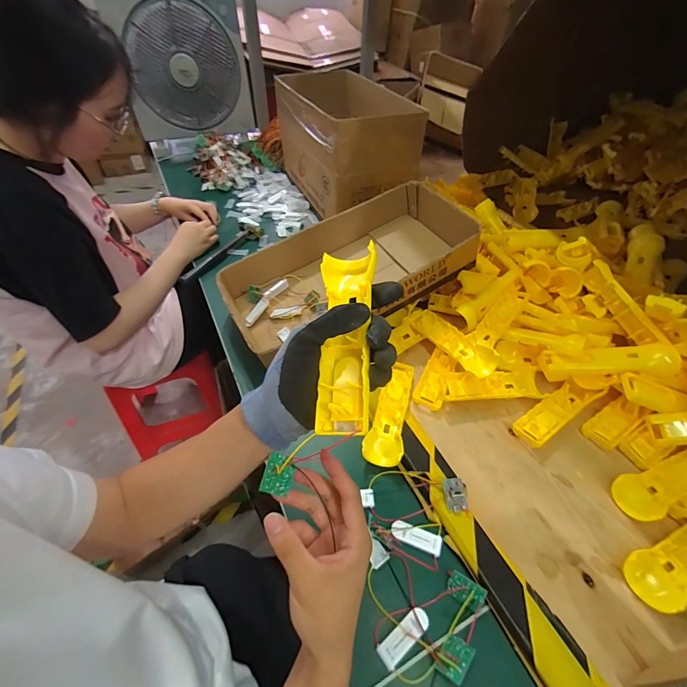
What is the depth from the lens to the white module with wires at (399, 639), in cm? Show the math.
Edges: (426, 613), (382, 661)
Actual size parallel to the image plane ≈ 6.5 cm
Size in pixels = sqrt((426 - 382)^2 + (661 - 613)^2) = 65 px
Focal length ≈ 350 px
Depth = focal length * actual size / size in pixels = 350 * 6.5 / 65 = 35.0 cm
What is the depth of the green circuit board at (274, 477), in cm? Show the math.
Edges: (283, 454), (272, 496)
Actual size parallel to the image plane ≈ 3.9 cm
Size in pixels = sqrt((283 - 272)^2 + (496 - 454)^2) = 43 px
Depth = focal length * actual size / size in pixels = 350 * 3.9 / 43 = 31.7 cm
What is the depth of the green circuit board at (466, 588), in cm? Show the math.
Edges: (448, 579), (484, 604)
Actual size parallel to the image plane ≈ 4.7 cm
Size in pixels = sqrt((484 - 448)^2 + (604 - 579)^2) = 44 px
Depth = focal length * actual size / size in pixels = 350 * 4.7 / 44 = 37.4 cm
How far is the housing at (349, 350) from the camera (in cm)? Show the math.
Edges: (370, 240), (362, 436)
Actual size parallel to the image plane ≈ 16.1 cm
Size in pixels = sqrt((370 - 362)^2 + (436 - 240)^2) = 196 px
Depth = focal length * actual size / size in pixels = 350 * 16.1 / 196 = 28.8 cm
